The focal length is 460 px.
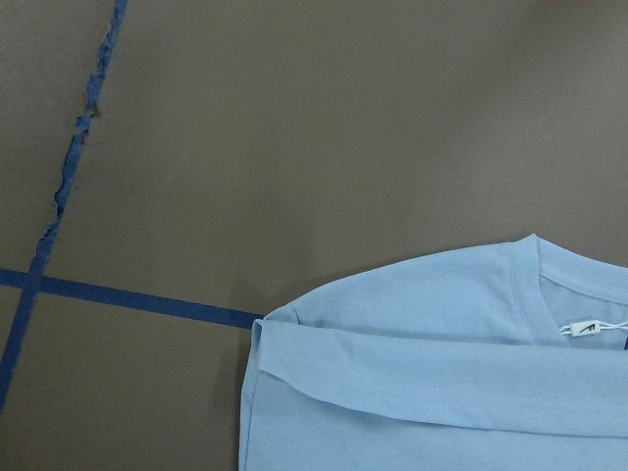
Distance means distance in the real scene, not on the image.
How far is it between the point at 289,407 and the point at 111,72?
0.255m

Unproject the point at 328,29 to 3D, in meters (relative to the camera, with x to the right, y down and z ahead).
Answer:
(0.010, -0.151, 0.331)

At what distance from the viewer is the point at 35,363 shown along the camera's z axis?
274mm

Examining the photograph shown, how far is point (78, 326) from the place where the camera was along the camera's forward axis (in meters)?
0.279

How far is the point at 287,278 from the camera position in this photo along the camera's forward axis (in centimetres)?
29.1

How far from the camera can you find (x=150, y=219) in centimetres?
29.5

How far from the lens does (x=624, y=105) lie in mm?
327

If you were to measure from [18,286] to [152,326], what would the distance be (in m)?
0.089

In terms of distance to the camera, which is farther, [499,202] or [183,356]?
[499,202]

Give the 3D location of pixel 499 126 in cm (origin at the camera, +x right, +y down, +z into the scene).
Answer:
(13.0, -7.8, 31.9)

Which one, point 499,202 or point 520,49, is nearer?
point 499,202

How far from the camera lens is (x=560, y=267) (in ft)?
0.970

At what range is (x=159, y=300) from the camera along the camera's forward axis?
0.284 meters

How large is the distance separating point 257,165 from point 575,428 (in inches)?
10.12

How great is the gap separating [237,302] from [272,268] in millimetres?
30

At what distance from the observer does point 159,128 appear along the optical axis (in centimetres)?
30.9

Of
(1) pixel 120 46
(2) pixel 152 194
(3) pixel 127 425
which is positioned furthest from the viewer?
(1) pixel 120 46

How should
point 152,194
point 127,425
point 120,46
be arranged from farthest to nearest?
point 120,46 > point 152,194 > point 127,425

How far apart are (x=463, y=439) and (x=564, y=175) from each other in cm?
18.7

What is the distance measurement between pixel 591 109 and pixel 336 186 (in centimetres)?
19.3

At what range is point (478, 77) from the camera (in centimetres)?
32.7

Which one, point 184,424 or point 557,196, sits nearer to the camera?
point 184,424

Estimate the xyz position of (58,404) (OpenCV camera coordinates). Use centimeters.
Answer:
(-15.1, 9.9, 26.9)
